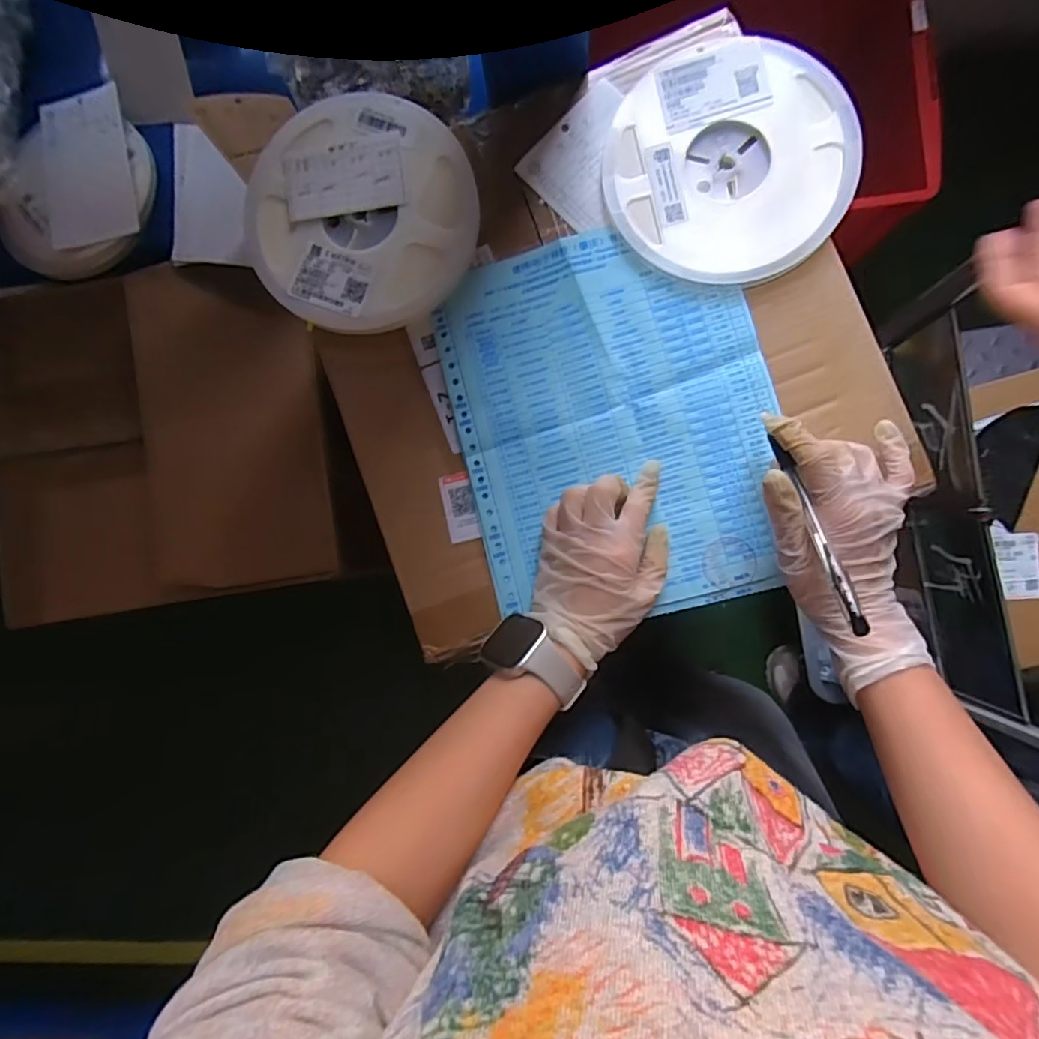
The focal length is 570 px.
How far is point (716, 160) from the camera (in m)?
0.404
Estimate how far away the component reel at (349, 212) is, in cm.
43.1
